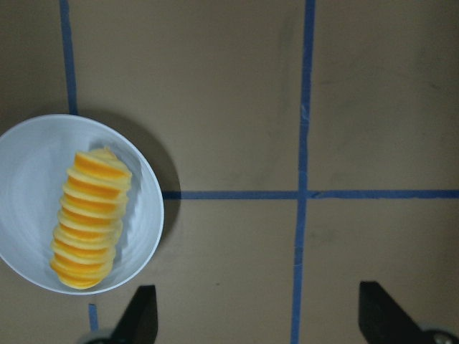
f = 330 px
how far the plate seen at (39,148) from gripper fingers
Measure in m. Approximately 0.308 m.
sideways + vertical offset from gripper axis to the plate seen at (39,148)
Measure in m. To center the plate seen at (39,148) on the tool axis, the gripper moves 0.220 m left and 0.060 m up.
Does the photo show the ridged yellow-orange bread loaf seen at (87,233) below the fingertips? No.
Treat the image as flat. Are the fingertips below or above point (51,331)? In the image, the fingertips are above point (51,331).
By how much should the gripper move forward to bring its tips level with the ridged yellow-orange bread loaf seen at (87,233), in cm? About 17.3 cm, forward only.
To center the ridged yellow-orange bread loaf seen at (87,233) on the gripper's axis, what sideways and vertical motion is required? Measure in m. Move the gripper 0.157 m left and 0.023 m down.
